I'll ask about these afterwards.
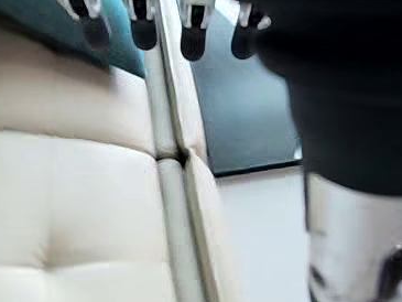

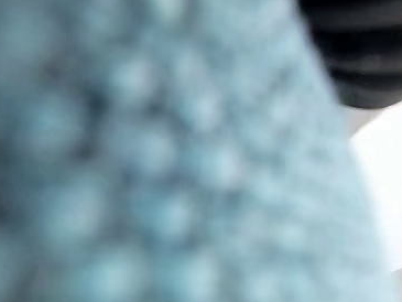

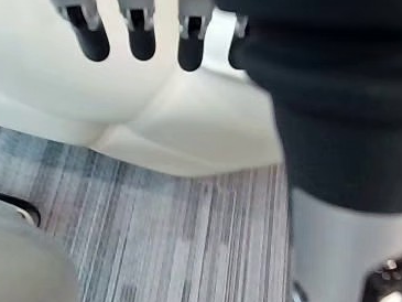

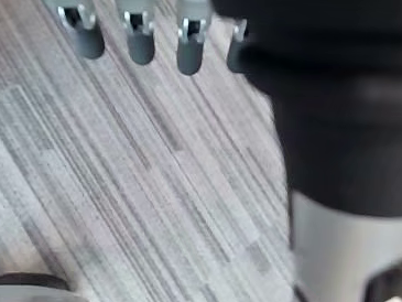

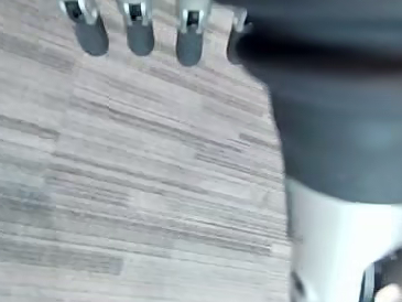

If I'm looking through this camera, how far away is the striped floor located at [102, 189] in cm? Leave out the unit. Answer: 55.1
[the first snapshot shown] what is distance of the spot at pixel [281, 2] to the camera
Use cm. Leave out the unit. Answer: 5.1
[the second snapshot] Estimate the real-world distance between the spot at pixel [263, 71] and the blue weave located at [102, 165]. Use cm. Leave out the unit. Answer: 2.7
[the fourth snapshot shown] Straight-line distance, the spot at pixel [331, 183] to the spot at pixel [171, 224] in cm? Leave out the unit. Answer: 56.3
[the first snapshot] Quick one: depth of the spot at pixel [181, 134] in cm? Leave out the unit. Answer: 72.8
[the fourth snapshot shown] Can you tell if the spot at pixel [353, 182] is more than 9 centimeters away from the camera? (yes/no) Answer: No.
